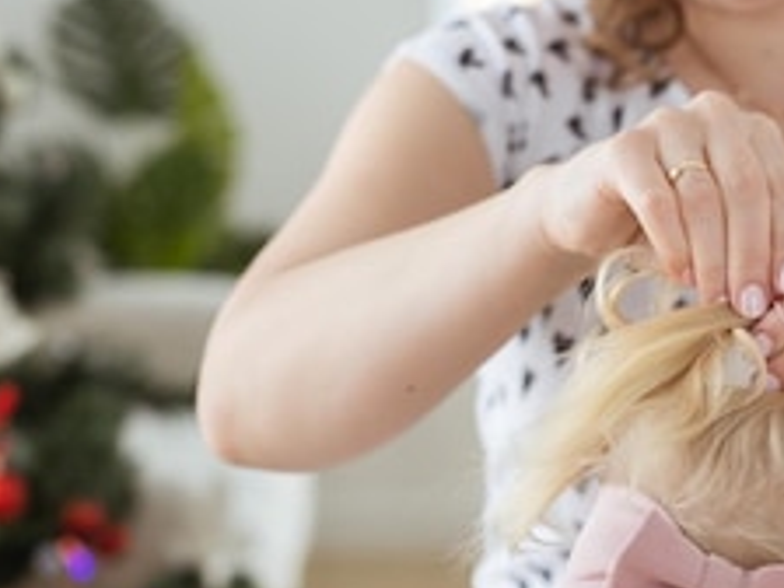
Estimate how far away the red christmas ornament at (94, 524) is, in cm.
346.9
